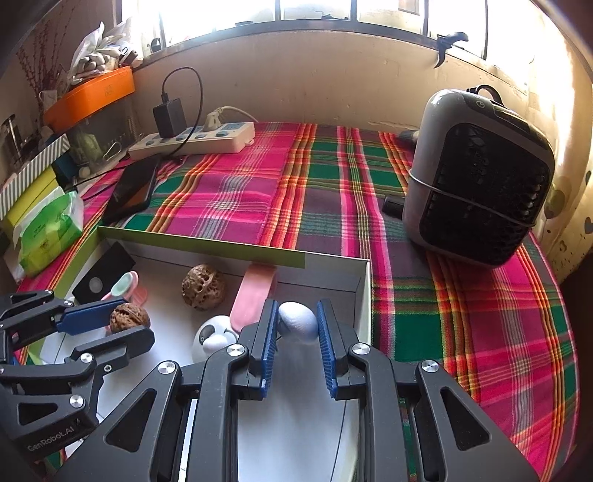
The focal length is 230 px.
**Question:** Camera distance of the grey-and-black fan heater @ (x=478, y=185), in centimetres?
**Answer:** 11.1 cm

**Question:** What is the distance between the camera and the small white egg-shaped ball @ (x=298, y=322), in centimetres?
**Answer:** 10.9 cm

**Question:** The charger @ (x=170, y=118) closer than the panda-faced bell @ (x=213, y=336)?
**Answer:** no

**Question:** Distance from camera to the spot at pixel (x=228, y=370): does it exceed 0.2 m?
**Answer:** no

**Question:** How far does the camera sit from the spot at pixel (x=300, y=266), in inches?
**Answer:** 5.4 in

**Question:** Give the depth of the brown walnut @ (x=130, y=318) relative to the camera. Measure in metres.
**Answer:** 0.107 m

